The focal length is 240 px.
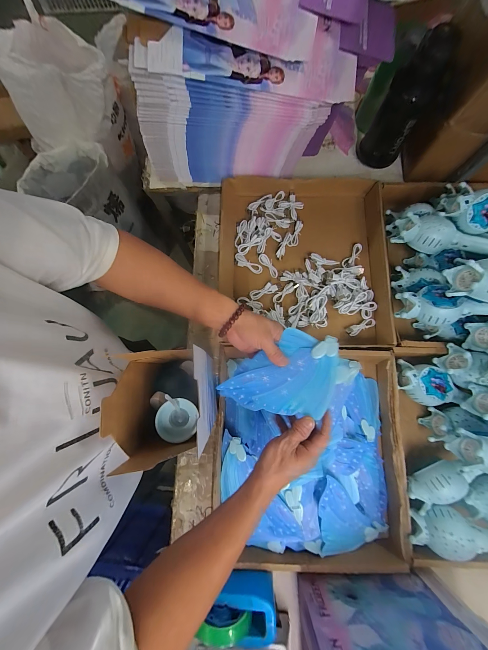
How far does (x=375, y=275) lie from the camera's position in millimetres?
563

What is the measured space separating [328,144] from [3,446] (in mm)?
843

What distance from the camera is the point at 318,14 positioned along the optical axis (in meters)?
0.387

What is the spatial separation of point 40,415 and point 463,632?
2.010ft

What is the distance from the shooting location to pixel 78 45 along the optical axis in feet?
2.745

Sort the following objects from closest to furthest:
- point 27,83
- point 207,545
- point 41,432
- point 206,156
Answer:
point 41,432 → point 207,545 → point 206,156 → point 27,83

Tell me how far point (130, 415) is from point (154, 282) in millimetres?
171

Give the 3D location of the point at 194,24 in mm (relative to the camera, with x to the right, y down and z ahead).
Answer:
(-73, -444, 356)

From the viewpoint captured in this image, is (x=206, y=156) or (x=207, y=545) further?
(x=206, y=156)

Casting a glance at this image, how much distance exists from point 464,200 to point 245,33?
474mm

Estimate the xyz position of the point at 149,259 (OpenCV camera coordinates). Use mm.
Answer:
(-127, -88, 323)

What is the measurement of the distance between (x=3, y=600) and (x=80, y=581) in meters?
0.075

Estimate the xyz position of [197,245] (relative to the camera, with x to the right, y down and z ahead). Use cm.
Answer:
(-11.4, -19.5, 59.1)

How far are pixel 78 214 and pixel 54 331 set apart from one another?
0.135 meters

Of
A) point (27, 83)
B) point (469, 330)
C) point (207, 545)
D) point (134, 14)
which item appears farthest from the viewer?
point (27, 83)

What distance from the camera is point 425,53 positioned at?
1.401 feet

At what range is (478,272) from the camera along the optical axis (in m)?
0.394

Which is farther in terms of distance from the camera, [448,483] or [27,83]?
[27,83]

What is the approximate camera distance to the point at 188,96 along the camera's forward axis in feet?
1.329

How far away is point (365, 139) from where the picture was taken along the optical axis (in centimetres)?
59.7

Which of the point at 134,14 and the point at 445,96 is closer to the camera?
the point at 134,14

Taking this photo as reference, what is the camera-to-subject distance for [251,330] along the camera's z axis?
37.1cm

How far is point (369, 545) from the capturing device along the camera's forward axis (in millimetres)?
454
